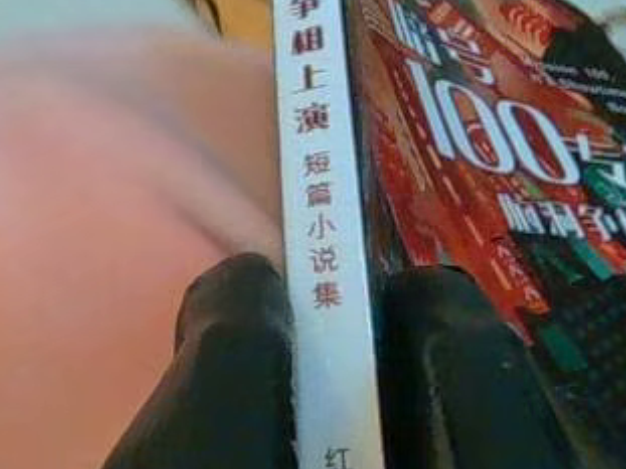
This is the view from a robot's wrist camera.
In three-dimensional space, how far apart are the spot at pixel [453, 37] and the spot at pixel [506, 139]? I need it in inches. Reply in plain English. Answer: The distance of the spot at pixel [453, 37] from the spot at pixel [506, 139] is about 1.1 inches.
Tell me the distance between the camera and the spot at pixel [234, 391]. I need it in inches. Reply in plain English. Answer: The spot at pixel [234, 391] lies at roughly 2.6 inches from the camera.
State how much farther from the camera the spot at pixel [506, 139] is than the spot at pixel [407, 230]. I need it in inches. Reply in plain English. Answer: The difference in camera distance, the spot at pixel [506, 139] minus the spot at pixel [407, 230], is 1.7 inches.
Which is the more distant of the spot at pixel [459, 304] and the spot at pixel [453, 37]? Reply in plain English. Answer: For the spot at pixel [459, 304] versus the spot at pixel [453, 37], the deeper object is the spot at pixel [453, 37].
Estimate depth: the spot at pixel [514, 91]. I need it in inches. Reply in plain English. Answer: From the viewpoint of this photo, the spot at pixel [514, 91] is 7.3 inches away.
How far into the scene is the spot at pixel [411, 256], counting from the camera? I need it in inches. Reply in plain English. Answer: The spot at pixel [411, 256] lies at roughly 5.0 inches from the camera.
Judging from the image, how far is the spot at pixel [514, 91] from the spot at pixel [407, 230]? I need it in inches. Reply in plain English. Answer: The spot at pixel [514, 91] and the spot at pixel [407, 230] are 2.8 inches apart.
